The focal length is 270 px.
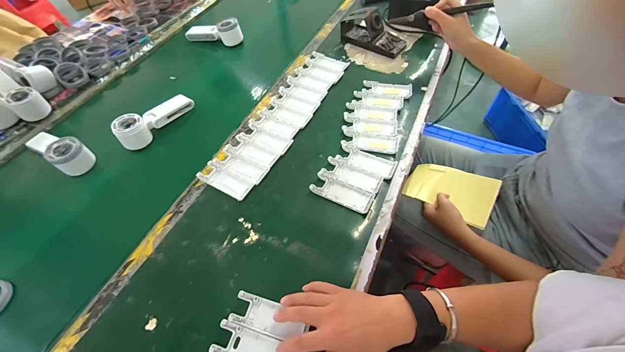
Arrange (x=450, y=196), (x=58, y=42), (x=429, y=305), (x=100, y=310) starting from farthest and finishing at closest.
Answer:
(x=58, y=42) > (x=450, y=196) > (x=100, y=310) > (x=429, y=305)

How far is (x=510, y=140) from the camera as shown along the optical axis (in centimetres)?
151.5

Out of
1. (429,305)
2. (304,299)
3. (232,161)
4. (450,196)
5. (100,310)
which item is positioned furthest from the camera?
(450,196)

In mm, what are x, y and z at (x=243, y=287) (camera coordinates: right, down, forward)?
(-98, 157, 387)

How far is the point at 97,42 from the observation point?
797mm

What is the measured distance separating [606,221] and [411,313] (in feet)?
0.930

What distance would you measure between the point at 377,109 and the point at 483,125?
1.401 m

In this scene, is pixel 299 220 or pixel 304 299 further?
pixel 299 220

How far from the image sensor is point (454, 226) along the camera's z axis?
0.517 meters

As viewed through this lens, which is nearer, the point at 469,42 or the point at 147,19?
the point at 469,42

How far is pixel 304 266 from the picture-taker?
406 mm

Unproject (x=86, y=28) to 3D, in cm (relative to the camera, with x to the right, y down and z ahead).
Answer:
(-71.3, -46.5, 86.4)

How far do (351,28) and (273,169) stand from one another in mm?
499

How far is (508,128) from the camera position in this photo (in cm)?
147.8

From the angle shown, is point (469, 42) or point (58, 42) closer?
point (469, 42)

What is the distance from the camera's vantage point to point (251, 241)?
0.434 m

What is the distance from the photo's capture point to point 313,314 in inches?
12.74

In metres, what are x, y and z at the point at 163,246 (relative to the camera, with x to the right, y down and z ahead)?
(-0.239, 0.113, 0.440)

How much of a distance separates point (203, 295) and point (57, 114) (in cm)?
59.5

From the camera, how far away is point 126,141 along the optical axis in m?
0.546

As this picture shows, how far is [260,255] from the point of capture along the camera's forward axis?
419mm

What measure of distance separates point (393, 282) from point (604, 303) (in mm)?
920

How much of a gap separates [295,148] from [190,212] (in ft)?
0.723
